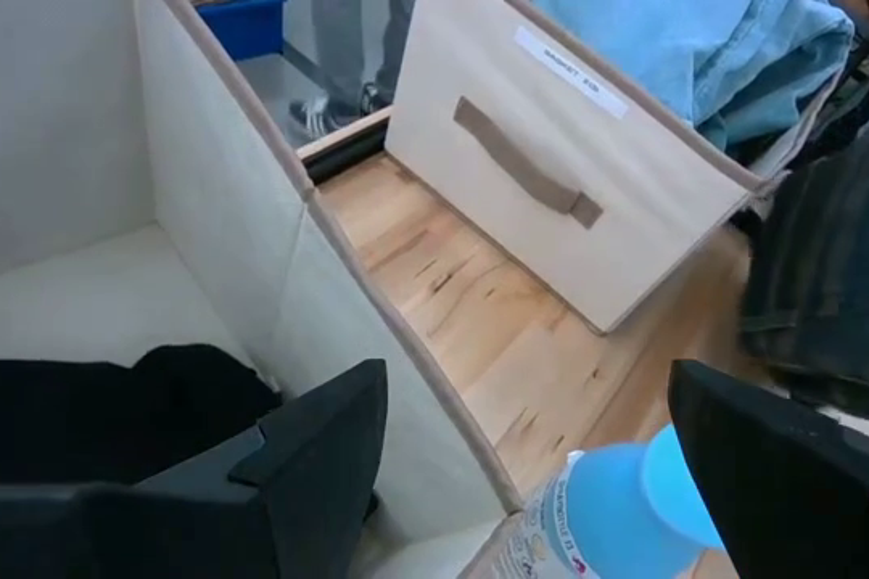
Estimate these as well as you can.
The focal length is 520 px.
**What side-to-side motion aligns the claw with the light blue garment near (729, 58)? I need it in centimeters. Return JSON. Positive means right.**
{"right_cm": 18.1}

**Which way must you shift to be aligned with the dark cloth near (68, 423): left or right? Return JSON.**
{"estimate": "left"}

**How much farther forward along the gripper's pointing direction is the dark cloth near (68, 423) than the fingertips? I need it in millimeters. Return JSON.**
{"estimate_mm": 122}

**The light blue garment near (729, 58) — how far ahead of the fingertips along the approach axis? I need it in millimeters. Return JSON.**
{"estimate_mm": 347}

